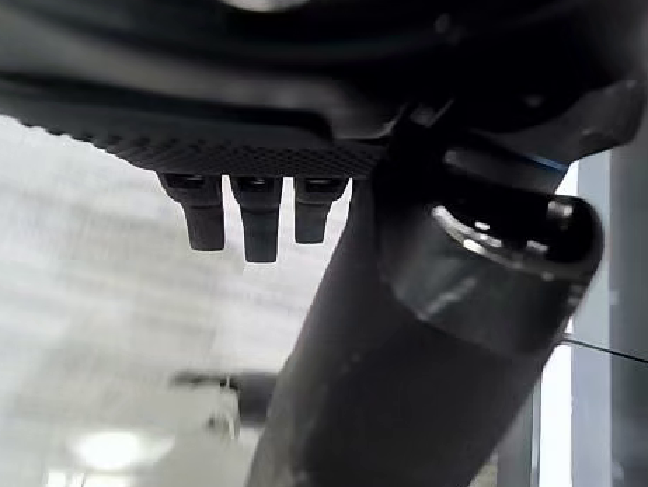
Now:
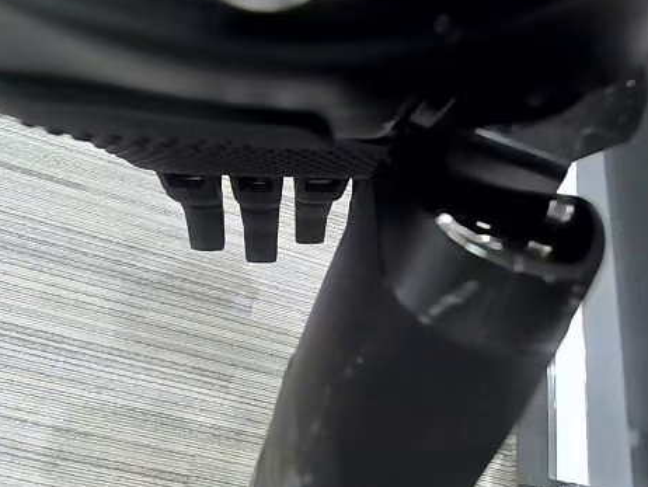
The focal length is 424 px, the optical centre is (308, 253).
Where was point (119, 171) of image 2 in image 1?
hidden
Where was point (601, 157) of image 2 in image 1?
hidden
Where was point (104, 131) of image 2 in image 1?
on the gripper
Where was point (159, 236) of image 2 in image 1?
hidden
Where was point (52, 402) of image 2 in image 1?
[74, 249]
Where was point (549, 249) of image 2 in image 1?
on the gripper
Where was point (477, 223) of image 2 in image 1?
on the gripper
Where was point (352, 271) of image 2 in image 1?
on the gripper
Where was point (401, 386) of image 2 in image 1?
on the gripper
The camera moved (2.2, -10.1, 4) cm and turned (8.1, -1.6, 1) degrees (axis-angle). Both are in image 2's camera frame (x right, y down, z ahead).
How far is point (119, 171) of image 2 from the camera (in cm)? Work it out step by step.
Match in image 1: hidden, so can't triangulate
Estimated depth ≈ 63.3 cm
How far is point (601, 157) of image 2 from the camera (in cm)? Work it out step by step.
Match in image 1: hidden, so can't triangulate
Estimated depth ≈ 68.9 cm
